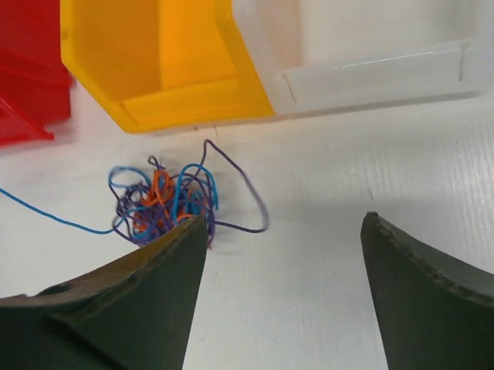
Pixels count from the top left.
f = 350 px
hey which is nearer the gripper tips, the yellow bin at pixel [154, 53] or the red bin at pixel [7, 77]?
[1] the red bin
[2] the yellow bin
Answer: [2] the yellow bin
